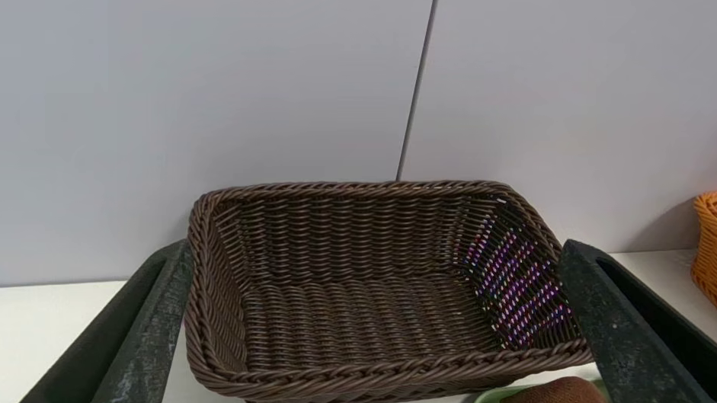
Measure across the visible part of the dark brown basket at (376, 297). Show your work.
Actual size ~ 18.8 cm
Opposite edges: (375, 183), (392, 401)
Size in the image = sqrt((392 - 375)**2 + (401 - 183)**2) = 219 px
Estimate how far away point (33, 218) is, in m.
0.42
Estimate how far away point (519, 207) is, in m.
0.45
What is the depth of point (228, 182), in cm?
42.3
